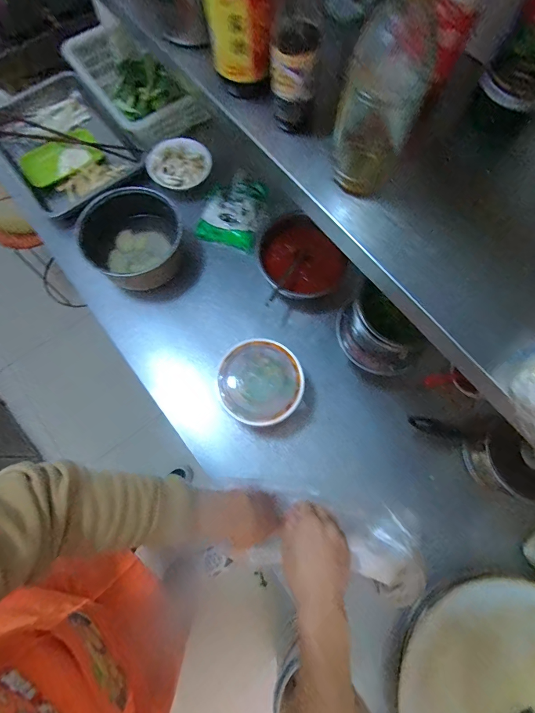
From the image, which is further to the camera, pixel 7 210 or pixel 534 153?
pixel 7 210

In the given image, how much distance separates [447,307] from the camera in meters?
0.503

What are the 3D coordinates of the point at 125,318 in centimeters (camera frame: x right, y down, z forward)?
(-30.5, -8.1, 74.3)

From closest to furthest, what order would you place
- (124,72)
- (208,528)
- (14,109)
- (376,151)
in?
(376,151), (208,528), (14,109), (124,72)

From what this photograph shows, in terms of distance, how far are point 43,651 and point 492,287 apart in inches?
28.72

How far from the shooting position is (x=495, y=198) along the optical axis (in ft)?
1.400

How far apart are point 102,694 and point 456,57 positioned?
2.765ft

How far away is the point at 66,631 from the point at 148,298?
22.62 inches

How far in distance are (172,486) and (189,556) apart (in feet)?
3.233

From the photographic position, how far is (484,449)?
629mm

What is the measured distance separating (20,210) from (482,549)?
4.826 ft

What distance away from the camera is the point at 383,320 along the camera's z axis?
0.634 meters

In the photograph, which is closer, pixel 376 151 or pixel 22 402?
pixel 376 151

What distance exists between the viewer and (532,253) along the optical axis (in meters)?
0.428

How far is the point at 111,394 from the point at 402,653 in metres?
1.489

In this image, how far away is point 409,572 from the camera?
58.3 centimetres

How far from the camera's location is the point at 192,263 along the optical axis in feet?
2.490

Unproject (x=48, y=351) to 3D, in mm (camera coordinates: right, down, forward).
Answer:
(-973, -24, 1535)

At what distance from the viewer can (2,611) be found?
1.506ft

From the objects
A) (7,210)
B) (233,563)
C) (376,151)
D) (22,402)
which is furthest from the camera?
(22,402)

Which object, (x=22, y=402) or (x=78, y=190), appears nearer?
(x=78, y=190)

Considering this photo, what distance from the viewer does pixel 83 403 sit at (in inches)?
63.59

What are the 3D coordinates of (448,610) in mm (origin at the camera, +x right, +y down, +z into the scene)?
(299, 419, 569)
